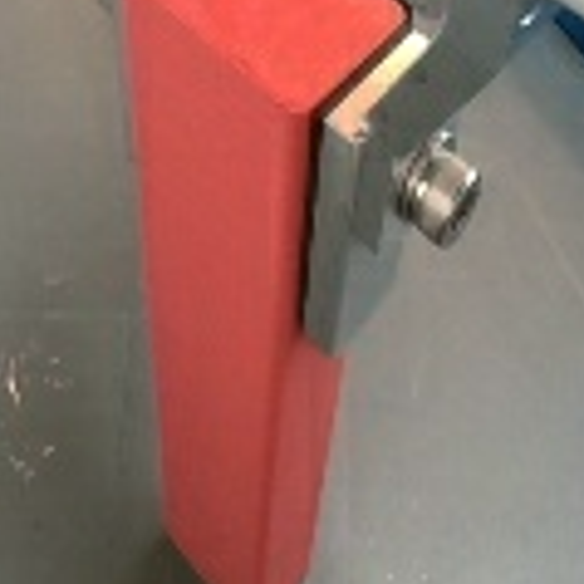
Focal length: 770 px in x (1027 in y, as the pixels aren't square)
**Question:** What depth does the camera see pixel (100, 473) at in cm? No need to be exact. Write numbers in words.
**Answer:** twenty-four centimetres

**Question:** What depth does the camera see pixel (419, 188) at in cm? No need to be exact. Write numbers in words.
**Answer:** twelve centimetres

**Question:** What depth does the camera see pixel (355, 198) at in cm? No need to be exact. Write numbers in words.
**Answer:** twelve centimetres

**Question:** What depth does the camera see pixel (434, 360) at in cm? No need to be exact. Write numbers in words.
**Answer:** twenty-eight centimetres

